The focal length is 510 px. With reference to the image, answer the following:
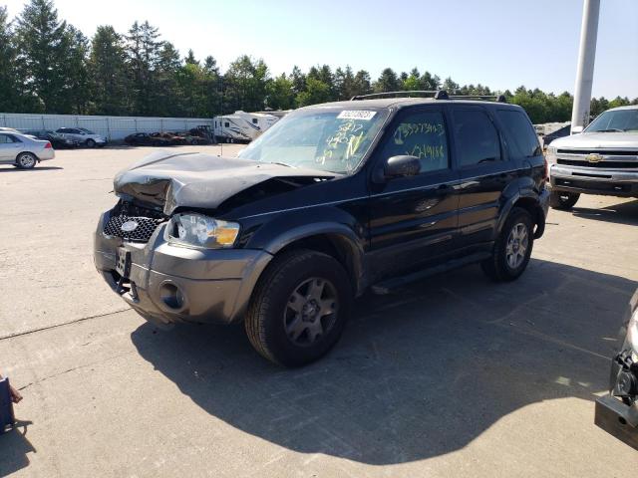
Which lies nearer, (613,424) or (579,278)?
(613,424)

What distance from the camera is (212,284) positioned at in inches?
122

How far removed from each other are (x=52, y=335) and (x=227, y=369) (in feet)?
5.28

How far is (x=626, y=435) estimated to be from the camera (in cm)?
220

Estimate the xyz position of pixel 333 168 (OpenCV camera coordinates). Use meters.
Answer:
(0.11, -0.55, 3.96)

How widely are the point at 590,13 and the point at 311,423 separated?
1819cm

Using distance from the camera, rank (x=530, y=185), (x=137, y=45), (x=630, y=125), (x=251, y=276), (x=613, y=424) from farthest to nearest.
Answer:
(x=137, y=45), (x=630, y=125), (x=530, y=185), (x=251, y=276), (x=613, y=424)

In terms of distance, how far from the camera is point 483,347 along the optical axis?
158 inches

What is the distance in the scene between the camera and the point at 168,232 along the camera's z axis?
3.29 metres

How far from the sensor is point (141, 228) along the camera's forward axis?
11.9 feet

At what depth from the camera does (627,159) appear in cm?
892

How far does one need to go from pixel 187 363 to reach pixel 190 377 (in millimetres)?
213

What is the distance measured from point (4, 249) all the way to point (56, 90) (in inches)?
2209

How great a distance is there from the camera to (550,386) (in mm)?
3436

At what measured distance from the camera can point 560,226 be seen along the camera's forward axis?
902cm

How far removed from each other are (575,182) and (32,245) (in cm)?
927

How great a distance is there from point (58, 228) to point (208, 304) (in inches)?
231

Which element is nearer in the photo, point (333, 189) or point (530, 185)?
point (333, 189)

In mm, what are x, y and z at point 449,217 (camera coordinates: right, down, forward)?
(1178, -194, 4602)

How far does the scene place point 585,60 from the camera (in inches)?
671

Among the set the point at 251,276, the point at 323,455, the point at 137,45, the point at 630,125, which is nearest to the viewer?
the point at 323,455

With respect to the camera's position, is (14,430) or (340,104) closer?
(14,430)

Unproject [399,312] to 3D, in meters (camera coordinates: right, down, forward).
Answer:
(0.75, 0.68, 4.73)
